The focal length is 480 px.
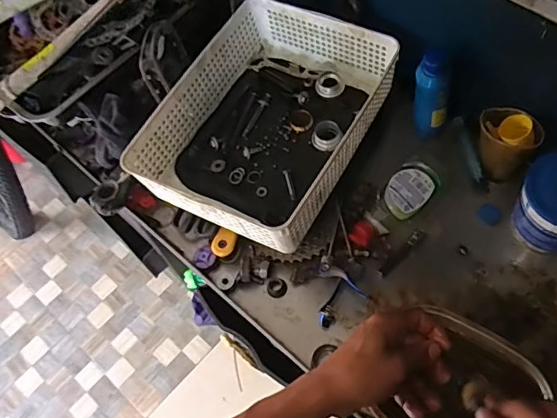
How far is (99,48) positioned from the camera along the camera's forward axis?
752 millimetres

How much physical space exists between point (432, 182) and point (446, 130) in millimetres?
110

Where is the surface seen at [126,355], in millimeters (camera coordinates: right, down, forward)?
(-456, 451, 1535)

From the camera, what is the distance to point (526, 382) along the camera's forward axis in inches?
20.06

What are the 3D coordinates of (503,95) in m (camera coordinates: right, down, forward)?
(0.304, -0.154, 0.619)

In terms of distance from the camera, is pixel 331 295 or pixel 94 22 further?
pixel 94 22

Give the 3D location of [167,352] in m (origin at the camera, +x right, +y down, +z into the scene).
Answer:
(-0.331, 0.440, 1.519)

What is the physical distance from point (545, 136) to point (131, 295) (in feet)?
4.562

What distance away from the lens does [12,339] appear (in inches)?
64.37

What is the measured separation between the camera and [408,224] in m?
0.645

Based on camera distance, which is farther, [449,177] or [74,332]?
[74,332]

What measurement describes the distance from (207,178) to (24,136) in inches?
19.21

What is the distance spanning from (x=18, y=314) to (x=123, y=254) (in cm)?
36.1

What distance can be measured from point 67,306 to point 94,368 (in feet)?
0.797

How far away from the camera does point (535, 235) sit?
0.570 meters

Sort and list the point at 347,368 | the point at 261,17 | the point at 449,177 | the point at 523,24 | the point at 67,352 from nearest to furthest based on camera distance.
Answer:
1. the point at 347,368
2. the point at 523,24
3. the point at 449,177
4. the point at 261,17
5. the point at 67,352

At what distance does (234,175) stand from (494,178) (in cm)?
36.9

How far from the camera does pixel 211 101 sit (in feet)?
2.421

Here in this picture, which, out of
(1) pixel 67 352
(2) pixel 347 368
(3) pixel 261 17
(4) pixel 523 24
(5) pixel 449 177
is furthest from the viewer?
(1) pixel 67 352

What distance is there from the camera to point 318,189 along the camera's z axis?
0.583m

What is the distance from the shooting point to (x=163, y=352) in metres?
1.522

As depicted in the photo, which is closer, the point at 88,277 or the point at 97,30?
the point at 97,30

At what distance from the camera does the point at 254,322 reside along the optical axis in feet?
2.075
